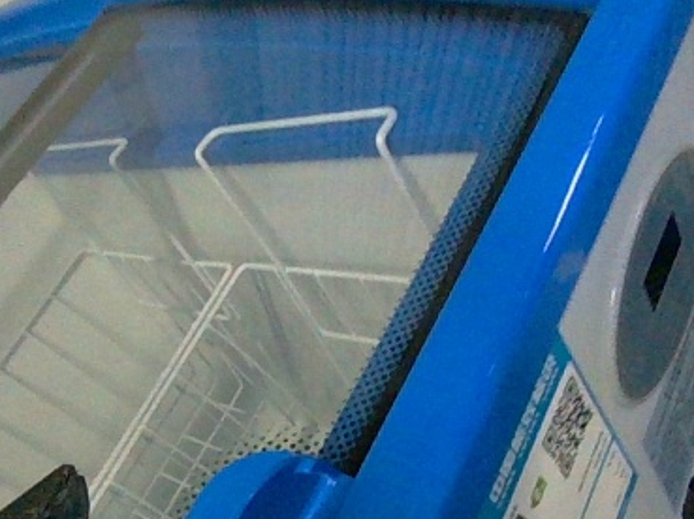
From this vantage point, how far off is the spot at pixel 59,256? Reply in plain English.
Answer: Its depth is about 656 millimeters.
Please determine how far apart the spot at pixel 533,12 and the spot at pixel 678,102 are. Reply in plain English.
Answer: Roughly 64 millimeters.
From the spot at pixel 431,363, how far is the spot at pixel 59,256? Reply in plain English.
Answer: Straight line: 527 millimeters.
